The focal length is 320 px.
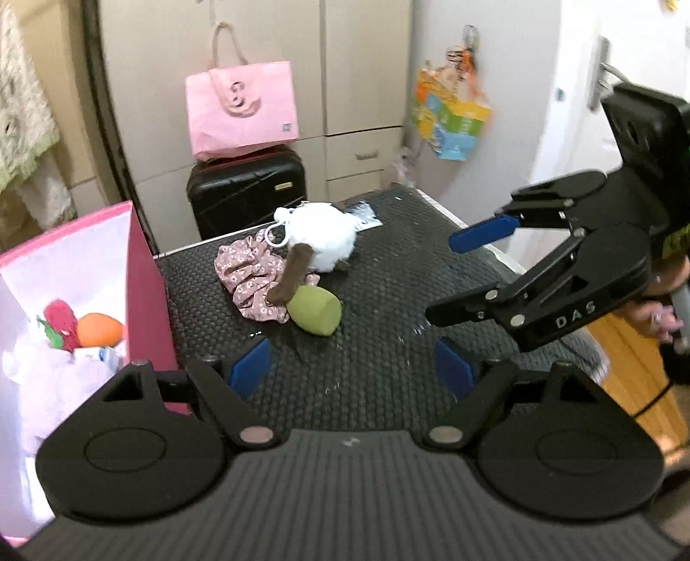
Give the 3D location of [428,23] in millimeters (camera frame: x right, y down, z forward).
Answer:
(281, -864, 879)

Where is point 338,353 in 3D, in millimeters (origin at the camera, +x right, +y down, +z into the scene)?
(-9, 76, 275)

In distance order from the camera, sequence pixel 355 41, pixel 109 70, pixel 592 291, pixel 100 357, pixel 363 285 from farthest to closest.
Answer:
pixel 355 41
pixel 109 70
pixel 363 285
pixel 100 357
pixel 592 291

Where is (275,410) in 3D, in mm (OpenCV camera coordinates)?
(-58, 113, 231)

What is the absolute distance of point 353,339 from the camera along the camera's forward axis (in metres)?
0.28

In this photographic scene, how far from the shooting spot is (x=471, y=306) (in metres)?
0.17

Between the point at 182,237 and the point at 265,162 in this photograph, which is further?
the point at 182,237

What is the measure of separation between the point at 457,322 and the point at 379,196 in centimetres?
31.2

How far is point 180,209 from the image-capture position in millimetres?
1012

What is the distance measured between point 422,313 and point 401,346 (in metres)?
0.05

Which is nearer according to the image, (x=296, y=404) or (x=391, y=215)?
(x=296, y=404)

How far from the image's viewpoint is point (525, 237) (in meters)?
0.86

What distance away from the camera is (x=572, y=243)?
0.459ft

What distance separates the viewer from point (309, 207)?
0.33 meters

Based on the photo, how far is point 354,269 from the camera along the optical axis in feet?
1.16

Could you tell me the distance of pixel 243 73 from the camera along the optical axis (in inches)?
30.55

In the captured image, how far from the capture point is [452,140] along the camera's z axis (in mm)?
840

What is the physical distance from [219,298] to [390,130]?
1.11 m

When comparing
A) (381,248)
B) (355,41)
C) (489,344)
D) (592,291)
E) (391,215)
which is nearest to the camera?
(592,291)

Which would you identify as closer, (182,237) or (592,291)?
(592,291)

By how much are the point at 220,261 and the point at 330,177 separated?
0.99 meters

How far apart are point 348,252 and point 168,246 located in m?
1.00

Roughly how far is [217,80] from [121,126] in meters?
0.34
